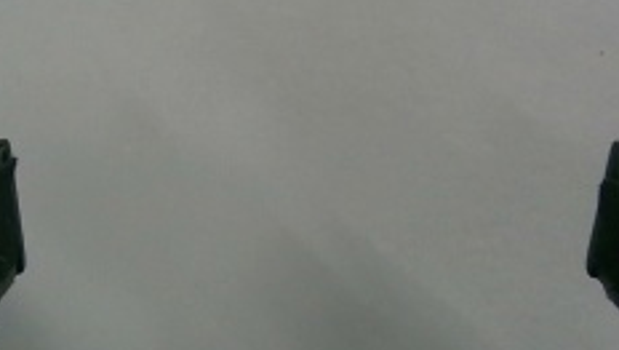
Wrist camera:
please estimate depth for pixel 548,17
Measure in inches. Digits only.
7.1
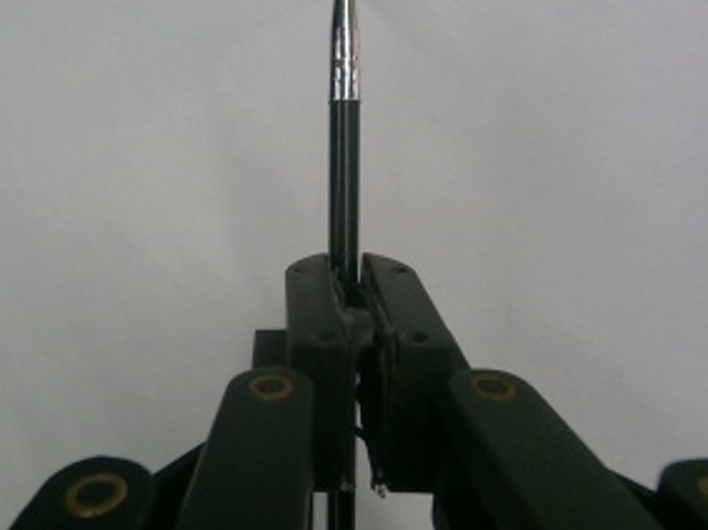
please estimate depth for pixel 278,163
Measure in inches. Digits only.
7.1
